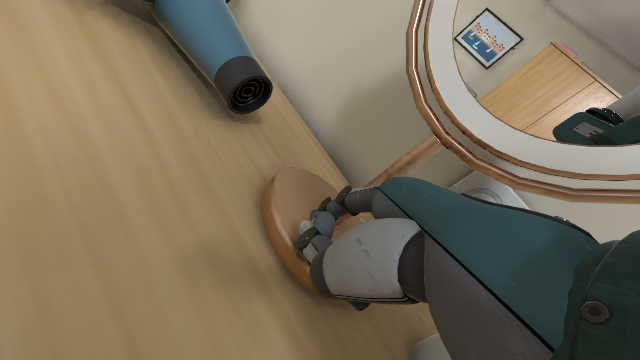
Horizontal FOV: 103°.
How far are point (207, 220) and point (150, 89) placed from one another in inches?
5.28

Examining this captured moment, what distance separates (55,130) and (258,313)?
15.8cm

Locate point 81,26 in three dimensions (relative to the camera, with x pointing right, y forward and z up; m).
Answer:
(-0.196, 0.211, 0.126)

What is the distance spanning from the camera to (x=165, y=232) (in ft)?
0.500

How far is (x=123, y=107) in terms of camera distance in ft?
0.620

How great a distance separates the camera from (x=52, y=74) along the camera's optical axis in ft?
0.540

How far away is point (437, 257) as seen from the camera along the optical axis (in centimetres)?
6.8

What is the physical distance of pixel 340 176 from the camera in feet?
1.384

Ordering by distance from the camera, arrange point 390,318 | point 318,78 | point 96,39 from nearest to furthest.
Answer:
point 96,39 < point 390,318 < point 318,78

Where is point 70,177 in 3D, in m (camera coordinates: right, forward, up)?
(-0.130, 0.134, 0.001)

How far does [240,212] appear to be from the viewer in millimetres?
207

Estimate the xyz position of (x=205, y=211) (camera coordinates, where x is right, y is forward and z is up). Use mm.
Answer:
(-81, 183, -22)

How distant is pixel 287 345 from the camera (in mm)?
163

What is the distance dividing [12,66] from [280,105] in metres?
0.309

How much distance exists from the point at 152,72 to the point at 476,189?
400 millimetres

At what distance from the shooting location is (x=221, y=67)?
0.802 ft

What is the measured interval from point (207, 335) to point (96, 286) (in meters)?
0.056

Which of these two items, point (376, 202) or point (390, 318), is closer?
point (376, 202)

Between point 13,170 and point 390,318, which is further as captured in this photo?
point 390,318

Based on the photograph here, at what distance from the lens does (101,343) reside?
104 mm

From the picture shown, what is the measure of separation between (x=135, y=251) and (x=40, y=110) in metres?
0.099

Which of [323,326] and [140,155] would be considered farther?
[323,326]

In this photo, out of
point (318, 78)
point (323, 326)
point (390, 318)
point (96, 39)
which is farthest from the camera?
point (318, 78)
